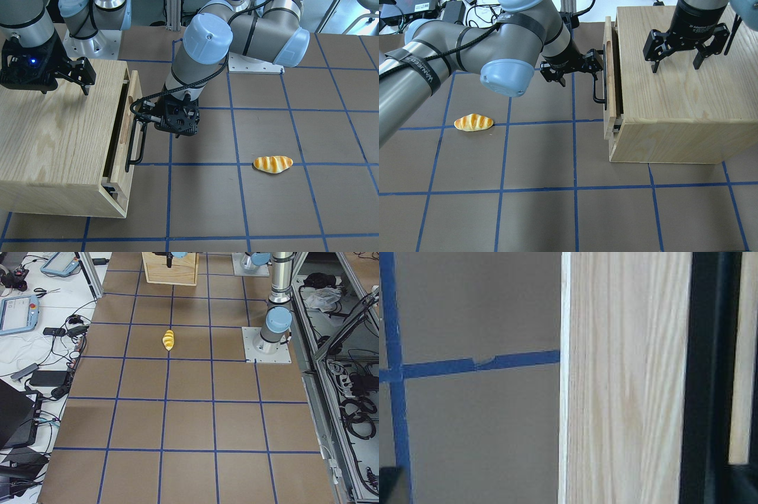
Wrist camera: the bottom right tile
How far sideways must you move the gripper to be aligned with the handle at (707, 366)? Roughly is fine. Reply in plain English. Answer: Taken left-right from the claw, the handle at (707, 366) is located 4 centimetres to the right.
